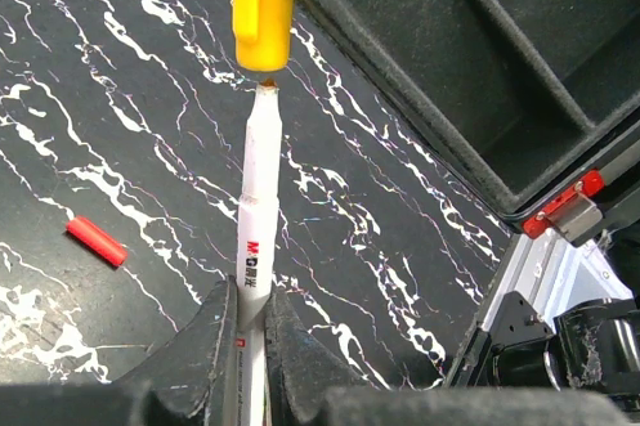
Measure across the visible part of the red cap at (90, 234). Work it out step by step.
Actual size: about 4.0 cm
Edges: (72, 221), (123, 259)
Size in the image = sqrt((123 - 72)^2 + (259 - 221)^2) = 64 px
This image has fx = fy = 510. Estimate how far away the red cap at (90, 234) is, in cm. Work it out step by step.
Depth = focal length * actual size / size in the image = 510 * 4.0 / 64 = 31.9 cm
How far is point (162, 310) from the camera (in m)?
0.339
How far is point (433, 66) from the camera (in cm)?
10.3
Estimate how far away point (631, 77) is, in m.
0.104
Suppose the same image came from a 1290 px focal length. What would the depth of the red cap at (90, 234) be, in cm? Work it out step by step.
Depth = focal length * actual size / size in the image = 1290 * 4.0 / 64 = 80.6 cm
